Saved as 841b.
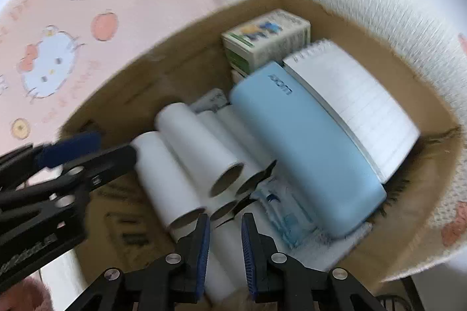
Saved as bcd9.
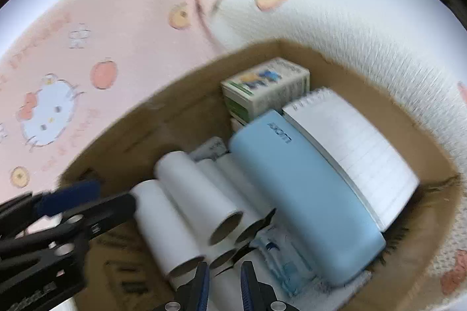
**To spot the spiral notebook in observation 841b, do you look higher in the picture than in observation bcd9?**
yes

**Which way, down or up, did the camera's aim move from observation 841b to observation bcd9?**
up

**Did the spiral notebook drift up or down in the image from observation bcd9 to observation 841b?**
up

